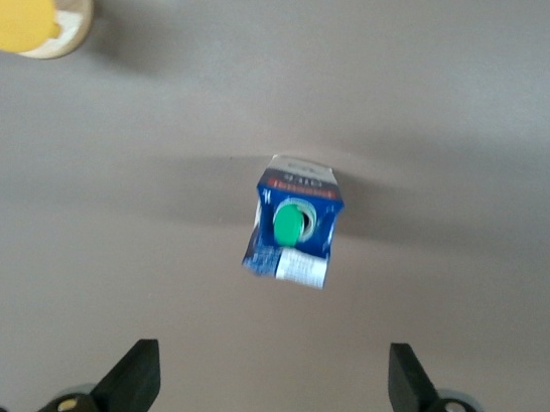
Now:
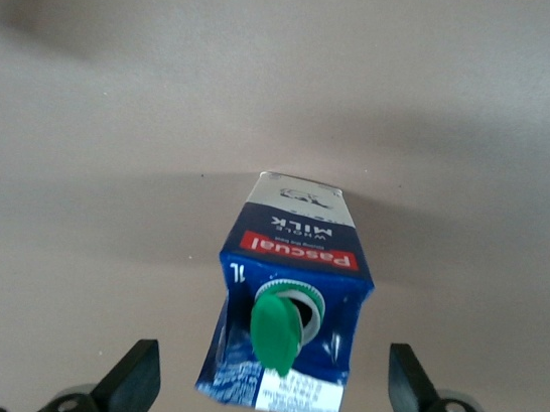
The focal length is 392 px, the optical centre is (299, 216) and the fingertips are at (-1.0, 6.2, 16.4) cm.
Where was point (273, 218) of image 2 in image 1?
[285, 175]
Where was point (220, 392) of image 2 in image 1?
[256, 266]
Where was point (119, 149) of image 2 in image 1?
[171, 138]
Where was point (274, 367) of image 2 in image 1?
[287, 246]
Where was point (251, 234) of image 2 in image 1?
[273, 179]
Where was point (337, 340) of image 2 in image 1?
[323, 238]
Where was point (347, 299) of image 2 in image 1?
[329, 210]
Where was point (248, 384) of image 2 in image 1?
[272, 260]
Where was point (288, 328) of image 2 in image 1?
[296, 221]
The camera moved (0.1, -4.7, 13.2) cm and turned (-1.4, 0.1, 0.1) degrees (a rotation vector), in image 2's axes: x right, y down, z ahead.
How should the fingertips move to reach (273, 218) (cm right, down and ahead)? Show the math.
In image 1: (285, 175)
Lens distortion: small
With the camera's turn undone = (285, 175) rotated by (1.4, -0.1, -0.1) degrees = (284, 165)
Parallax in y = 165 − 218 = -53 px
Pixels from centre = 165 − 216 = -51 px
Depth = (focal length × move down − pixels from centre × move ahead) / parallax = (392 × (-4.7) − (-51) × 13.2) / (-53) = (-1842.4 − (-673.2)) / (-53) = -1169.2 / (-53) = 22.1 cm
Right of the camera = (x − centre x) × depth / focal length = (273 − 299) × 22.1 / 392 = -1.5 cm
Down from the camera = (y − centre y) × depth / focal length = (218 − 216) × 22.1 / 392 = 0.1 cm
From the fingertips = (right, down, depth) − fingertips = (-1.5, 0.1, 22.1) − (-1.0, 6.2, 16.4) = (-0.5, -6.1, 5.7) cm
Would the fingertips close on that exact spot? no
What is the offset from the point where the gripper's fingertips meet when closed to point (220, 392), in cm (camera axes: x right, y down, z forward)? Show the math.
In image 1: (256, 266)
Lens distortion: small
With the camera's turn undone = (256, 266) rotated by (1.4, -0.1, -0.1) degrees = (256, 256)
Parallax in y = 256 − 392 = -136 px
Pixels from centre = 256 − 216 = 40 px
Depth = (focal length × move down − pixels from centre × move ahead) / parallax = (392 × (-4.7) − 40 × 13.2) / (-136) = (-1842.4 − 528) / (-136) = -2370.4 / (-136) = 17.4 cm
Right of the camera = (x − centre x) × depth / focal length = (220 − 299) × 17.4 / 392 = -3.5 cm
Down from the camera = (y − centre y) × depth / focal length = (392 − 216) × 17.4 / 392 = 7.8 cm
From the fingertips = (right, down, depth) − fingertips = (-3.5, 7.8, 17.4) − (-1.0, 6.2, 16.4) = (-2.5, 1.6, 1.0) cm
Would the fingertips close on that exact spot? maybe
